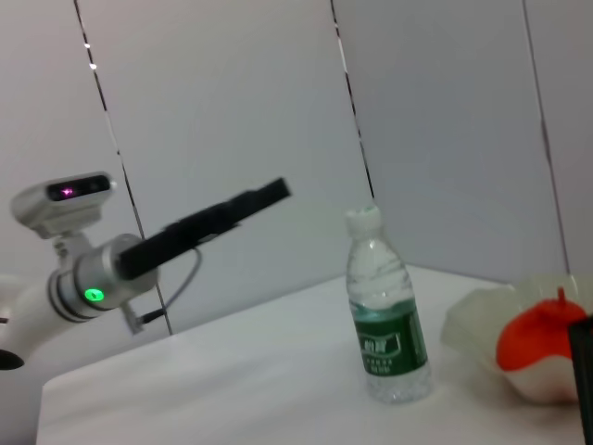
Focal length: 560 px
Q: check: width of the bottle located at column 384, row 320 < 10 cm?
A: Yep
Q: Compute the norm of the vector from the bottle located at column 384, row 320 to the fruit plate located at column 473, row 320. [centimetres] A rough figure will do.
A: About 11 cm
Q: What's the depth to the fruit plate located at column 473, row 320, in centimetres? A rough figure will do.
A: About 56 cm
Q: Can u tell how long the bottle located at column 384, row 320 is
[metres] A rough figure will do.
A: About 0.18 m
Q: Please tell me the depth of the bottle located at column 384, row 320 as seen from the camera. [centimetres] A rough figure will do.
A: About 50 cm
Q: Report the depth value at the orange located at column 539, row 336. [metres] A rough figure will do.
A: About 0.46 m
